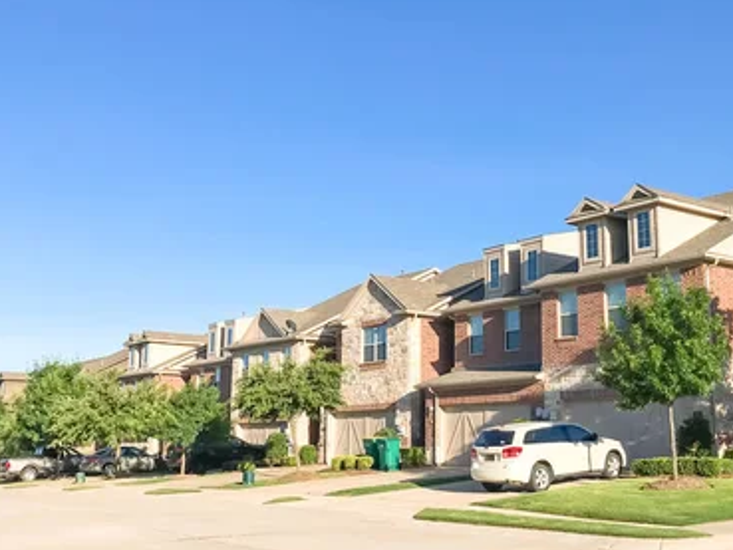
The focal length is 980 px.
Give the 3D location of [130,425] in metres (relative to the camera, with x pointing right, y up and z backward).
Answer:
(-10.13, -6.50, -43.07)

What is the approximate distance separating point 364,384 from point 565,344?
40.2ft

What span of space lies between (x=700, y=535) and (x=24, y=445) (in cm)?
4726

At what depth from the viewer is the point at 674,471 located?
22.6 meters

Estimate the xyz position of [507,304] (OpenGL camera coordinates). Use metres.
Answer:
(5.24, -1.11, -36.18)

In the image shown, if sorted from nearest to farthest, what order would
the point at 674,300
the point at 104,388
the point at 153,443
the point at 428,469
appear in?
the point at 674,300, the point at 428,469, the point at 104,388, the point at 153,443

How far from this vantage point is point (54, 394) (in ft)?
164

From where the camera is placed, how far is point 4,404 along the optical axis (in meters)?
60.5

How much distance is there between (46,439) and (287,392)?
19356mm

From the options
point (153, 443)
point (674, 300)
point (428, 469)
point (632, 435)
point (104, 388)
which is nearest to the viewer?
point (674, 300)

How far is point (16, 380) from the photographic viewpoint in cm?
7790

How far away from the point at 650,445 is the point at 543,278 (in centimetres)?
711

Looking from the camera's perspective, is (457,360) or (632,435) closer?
(632,435)

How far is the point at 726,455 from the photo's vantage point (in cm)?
2558

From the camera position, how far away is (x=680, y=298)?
77.0 ft

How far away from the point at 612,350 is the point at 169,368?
39.8 meters

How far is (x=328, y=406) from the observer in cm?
3973

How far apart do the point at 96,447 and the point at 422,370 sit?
2579cm

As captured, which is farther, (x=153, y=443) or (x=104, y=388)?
(x=153, y=443)

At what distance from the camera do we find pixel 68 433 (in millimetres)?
43348

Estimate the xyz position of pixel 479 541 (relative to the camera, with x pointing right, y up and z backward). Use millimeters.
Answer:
(1921, -4504, -16560)

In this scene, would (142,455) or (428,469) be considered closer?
(428,469)

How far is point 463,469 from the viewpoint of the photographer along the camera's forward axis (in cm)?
3357
